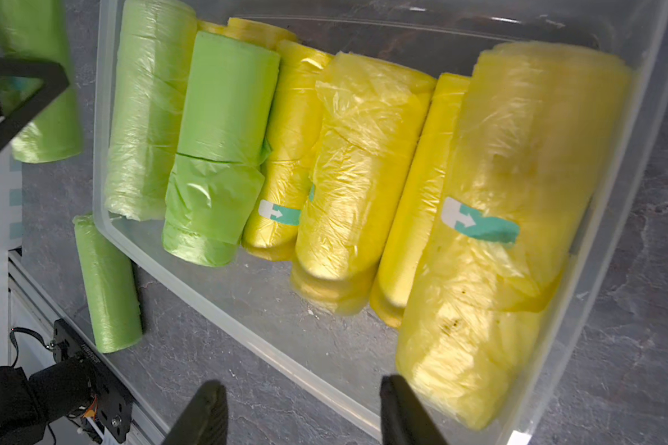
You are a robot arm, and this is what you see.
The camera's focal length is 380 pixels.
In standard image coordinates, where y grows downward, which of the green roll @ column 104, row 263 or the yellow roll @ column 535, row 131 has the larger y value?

the green roll

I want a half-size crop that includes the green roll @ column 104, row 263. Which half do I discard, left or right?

right

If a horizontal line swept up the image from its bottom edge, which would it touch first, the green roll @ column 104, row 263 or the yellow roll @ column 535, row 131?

the green roll

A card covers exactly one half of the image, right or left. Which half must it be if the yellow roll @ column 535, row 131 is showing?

left

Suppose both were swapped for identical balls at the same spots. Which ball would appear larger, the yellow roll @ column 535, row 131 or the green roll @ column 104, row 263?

the yellow roll

